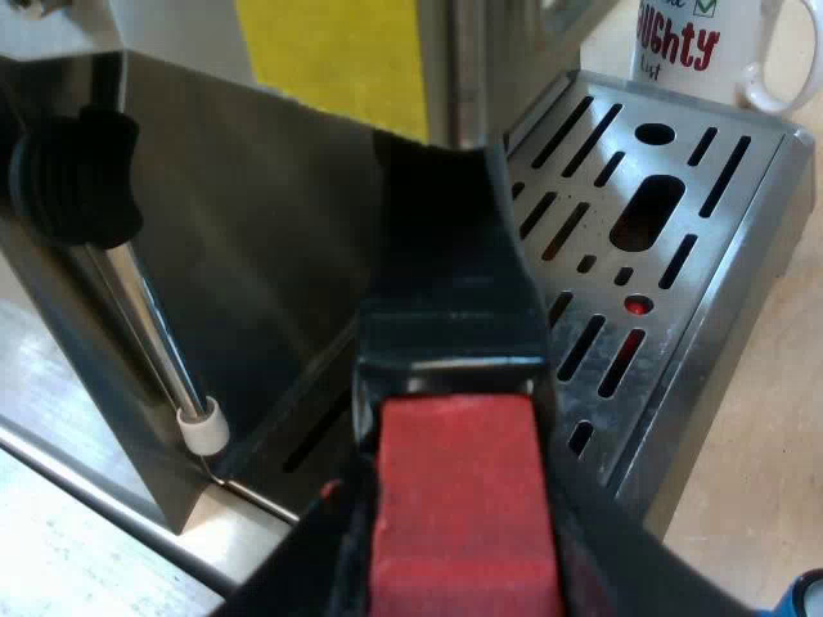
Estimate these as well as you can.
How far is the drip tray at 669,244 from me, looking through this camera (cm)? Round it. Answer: 32cm.
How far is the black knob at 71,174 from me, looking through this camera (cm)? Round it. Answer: 16cm.
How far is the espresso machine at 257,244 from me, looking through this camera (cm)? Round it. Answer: 24cm.
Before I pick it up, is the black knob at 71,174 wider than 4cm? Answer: No.
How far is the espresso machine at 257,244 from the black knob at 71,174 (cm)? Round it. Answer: 8cm.
